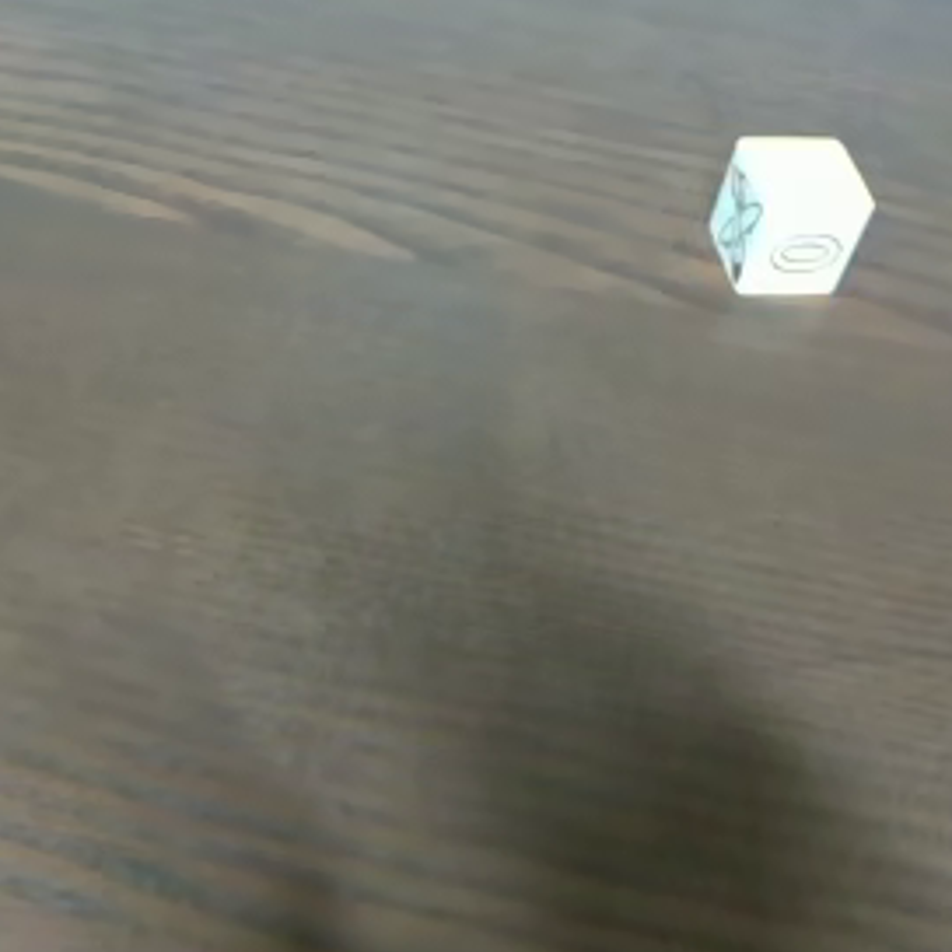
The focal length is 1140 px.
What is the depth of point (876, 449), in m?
0.282
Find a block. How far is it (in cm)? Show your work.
Position in the image: (792, 215)
Edge pixels: (712, 215), (869, 215)
Size in the image = 869 − 712 = 157 px
Real size ≈ 4.2 cm
Depth = focal length × real size ÷ size in the image = 1140 × 4.2 ÷ 157 = 30.5 cm
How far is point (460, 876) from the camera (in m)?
0.209
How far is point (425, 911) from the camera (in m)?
0.205
